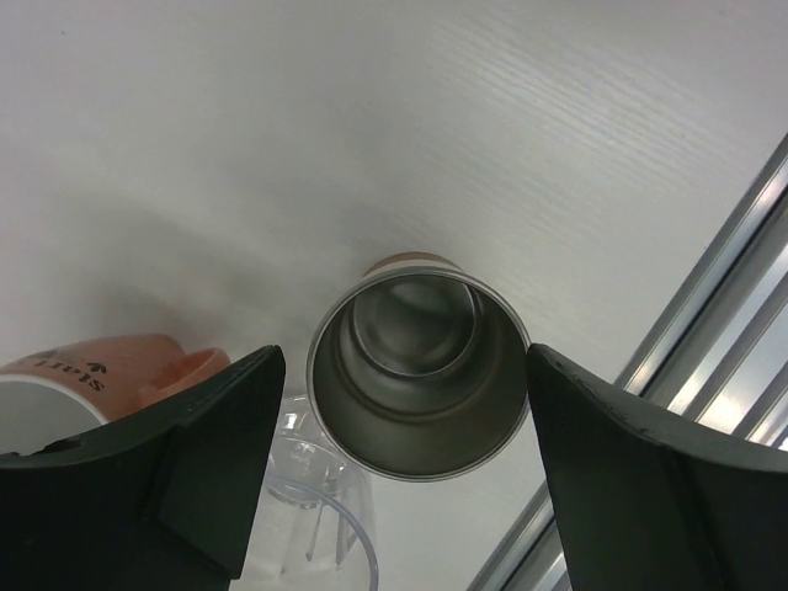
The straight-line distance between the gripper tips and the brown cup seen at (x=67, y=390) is 11.4 centimeters.
